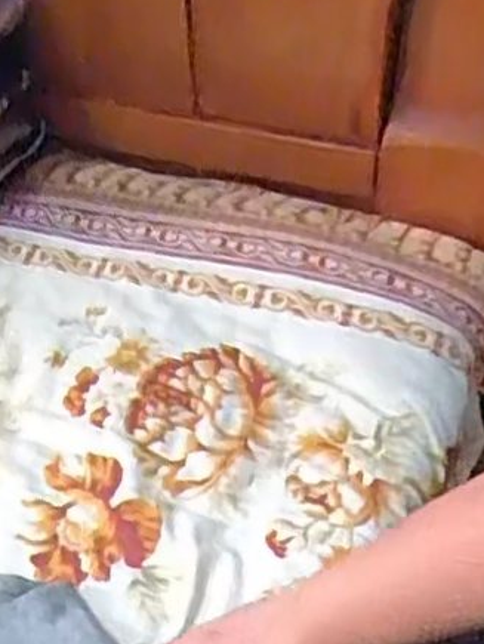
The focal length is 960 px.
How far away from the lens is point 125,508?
2.197 feet

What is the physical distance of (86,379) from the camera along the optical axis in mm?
764

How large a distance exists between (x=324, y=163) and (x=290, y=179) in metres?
0.045

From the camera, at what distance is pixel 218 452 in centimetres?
71.1

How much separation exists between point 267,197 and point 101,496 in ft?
1.168

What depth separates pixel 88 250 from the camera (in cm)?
86.4

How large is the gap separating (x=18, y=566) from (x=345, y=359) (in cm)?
29.6

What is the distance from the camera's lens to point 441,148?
893 mm

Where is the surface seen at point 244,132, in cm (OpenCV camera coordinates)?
(0.0, -17.5, 93.8)

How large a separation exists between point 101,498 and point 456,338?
310 mm

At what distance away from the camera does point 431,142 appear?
0.889 meters

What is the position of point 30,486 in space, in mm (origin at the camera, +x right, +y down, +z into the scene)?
(-156, 121, 691)

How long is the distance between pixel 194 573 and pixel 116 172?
0.450 meters

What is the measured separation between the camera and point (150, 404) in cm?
73.5

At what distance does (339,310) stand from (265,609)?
31.5cm

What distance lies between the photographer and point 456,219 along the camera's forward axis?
97.2 cm

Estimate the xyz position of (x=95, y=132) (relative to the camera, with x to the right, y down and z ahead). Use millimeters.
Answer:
(-149, -188, 984)

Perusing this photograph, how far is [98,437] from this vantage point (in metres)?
0.715
